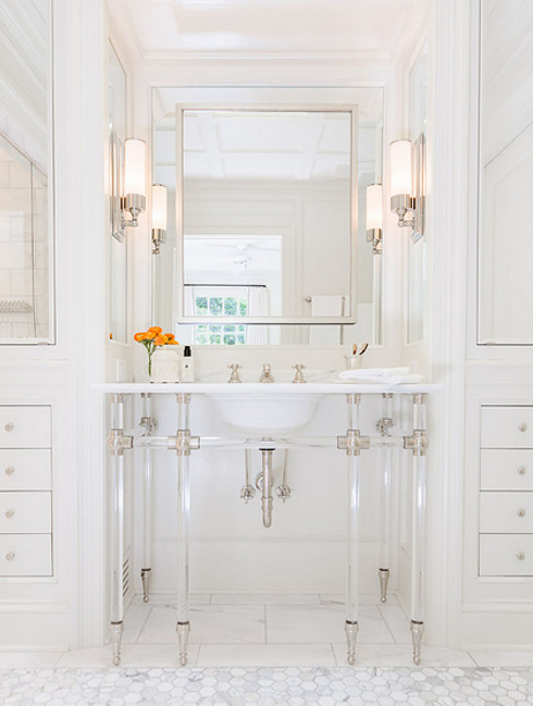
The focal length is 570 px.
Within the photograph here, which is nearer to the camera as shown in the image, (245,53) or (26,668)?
(26,668)

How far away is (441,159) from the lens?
6.84 ft

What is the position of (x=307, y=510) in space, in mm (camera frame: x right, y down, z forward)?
(182, 706, 2520)

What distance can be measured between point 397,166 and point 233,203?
27.8 inches

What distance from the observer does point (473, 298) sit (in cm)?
206

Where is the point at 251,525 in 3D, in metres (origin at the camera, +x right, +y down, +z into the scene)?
(-0.07, 0.77, 2.51)

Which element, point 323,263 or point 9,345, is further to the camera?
point 323,263

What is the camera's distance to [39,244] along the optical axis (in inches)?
81.5

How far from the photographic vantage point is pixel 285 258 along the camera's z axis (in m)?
2.55

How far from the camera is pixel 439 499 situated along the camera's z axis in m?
2.02

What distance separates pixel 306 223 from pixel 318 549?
4.73 ft

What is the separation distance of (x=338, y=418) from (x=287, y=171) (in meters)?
1.10

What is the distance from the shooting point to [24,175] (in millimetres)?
2069

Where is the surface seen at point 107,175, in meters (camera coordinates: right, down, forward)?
(-0.58, -0.64, 2.13)

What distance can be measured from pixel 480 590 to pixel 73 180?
2048mm

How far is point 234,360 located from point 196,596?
105 cm

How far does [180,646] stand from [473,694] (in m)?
0.96

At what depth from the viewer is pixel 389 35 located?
2516 millimetres

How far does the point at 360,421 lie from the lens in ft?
8.23

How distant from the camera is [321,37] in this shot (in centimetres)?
254

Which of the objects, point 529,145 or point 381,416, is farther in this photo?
point 381,416
